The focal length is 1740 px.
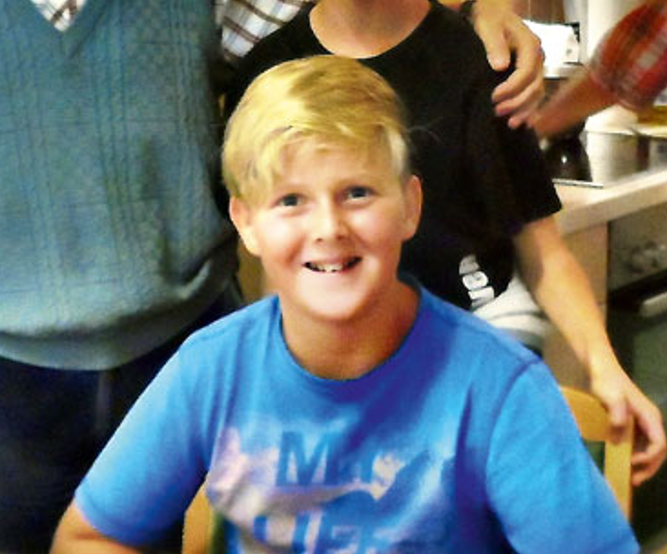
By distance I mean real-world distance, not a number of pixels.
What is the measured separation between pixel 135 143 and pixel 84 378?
25cm

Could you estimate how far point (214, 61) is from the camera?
1828 millimetres

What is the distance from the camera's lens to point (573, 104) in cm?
224

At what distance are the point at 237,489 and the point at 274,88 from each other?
0.32 metres

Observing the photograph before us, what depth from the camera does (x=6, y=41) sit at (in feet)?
5.74

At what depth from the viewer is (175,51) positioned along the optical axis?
5.84ft

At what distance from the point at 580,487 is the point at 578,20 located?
6.25ft

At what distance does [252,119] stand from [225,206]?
46 cm

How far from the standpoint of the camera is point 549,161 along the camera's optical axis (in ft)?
8.06

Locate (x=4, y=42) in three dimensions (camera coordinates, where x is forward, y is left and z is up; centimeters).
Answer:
(175, 33, 23)

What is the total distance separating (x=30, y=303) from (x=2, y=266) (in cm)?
5

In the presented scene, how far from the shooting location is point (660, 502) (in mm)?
2539

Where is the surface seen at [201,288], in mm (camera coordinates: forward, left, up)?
(1812, 136, -12)

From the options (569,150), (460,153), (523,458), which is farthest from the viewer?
(569,150)

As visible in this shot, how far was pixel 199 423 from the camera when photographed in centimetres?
139

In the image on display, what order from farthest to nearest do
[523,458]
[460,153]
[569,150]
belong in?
[569,150] > [460,153] > [523,458]

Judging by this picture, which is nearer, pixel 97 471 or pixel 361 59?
pixel 97 471

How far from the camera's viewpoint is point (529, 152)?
1.71 metres

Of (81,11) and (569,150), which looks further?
(569,150)

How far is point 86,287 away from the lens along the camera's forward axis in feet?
5.80

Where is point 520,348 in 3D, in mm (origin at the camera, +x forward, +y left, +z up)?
(1365, -147, -57)

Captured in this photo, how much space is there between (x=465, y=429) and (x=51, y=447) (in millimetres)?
632

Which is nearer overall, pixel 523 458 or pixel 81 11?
pixel 523 458
